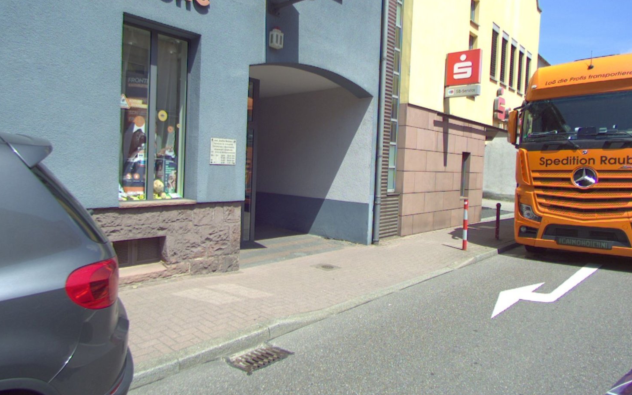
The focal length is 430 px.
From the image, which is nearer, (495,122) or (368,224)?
(368,224)

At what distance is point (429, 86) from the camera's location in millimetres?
10548

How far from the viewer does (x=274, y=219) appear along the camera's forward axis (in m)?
10.5

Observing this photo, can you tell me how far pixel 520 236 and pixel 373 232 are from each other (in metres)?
2.92

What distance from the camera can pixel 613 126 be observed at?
382 inches

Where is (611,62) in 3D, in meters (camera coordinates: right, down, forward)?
(5.33, -2.37, 8.25)

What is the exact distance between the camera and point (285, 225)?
10330 millimetres

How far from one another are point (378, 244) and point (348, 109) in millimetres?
2768

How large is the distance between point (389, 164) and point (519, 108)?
2908 mm

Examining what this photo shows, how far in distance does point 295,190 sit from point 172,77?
4890 mm

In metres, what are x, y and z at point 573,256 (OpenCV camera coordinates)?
(5.15, 1.12, 9.24)

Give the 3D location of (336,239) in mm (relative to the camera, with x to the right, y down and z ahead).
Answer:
(419, 861, 9188)

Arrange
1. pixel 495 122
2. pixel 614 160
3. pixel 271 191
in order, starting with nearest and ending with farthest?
pixel 614 160, pixel 271 191, pixel 495 122

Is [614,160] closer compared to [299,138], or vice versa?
[614,160]

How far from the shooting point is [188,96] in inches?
219

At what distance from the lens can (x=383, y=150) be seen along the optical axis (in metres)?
9.07

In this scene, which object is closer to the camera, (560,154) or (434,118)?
(560,154)

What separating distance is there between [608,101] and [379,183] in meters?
5.14

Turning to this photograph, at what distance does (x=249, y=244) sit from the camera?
318 inches

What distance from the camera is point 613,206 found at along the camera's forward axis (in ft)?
26.7

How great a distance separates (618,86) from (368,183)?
4.67 meters

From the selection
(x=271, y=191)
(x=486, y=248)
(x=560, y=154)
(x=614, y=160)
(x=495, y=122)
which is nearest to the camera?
(x=614, y=160)

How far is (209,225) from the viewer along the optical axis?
578 centimetres
